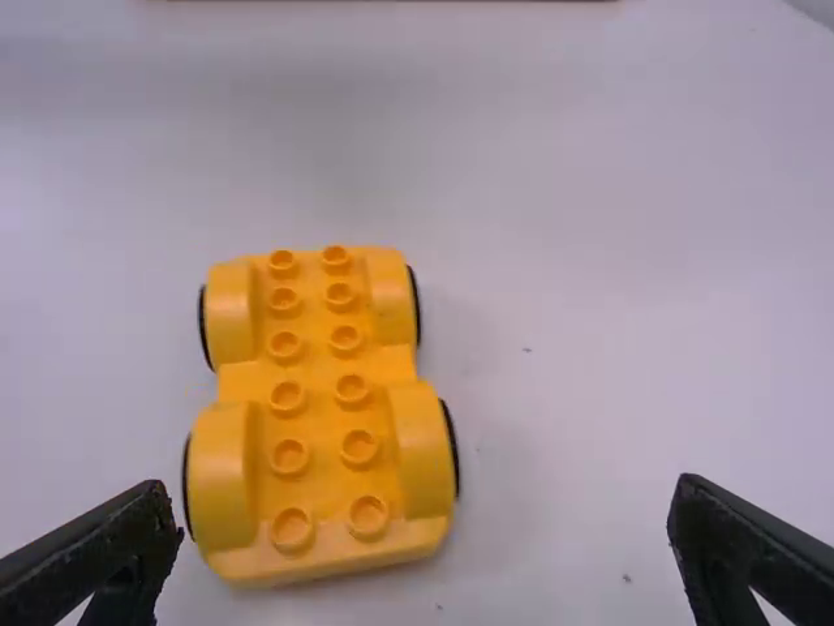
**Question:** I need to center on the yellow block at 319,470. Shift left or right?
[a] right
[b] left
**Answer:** b

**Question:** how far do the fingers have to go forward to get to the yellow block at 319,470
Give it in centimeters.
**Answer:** 2.0 cm

